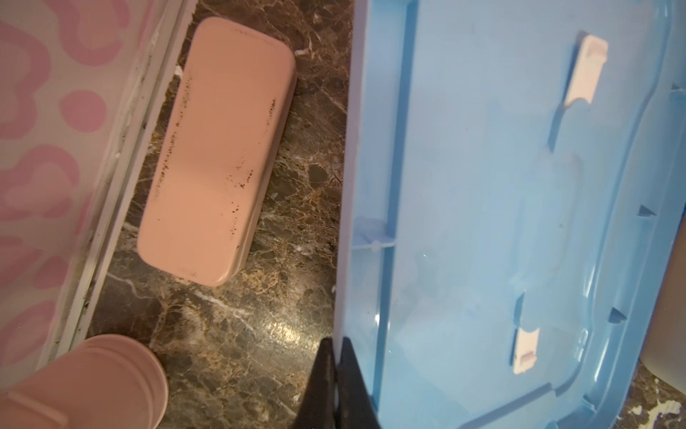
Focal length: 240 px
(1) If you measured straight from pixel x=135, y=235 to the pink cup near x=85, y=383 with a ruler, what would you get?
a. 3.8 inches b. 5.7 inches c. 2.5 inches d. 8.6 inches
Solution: a
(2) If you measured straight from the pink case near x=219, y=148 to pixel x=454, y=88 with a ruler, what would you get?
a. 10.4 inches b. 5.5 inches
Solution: b
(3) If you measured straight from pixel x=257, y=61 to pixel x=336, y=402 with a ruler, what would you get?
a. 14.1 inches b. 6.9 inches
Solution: b
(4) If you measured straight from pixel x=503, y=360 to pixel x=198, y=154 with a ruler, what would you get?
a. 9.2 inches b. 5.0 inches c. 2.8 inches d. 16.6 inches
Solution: a
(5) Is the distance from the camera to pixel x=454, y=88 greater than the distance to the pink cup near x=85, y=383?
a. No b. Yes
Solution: a
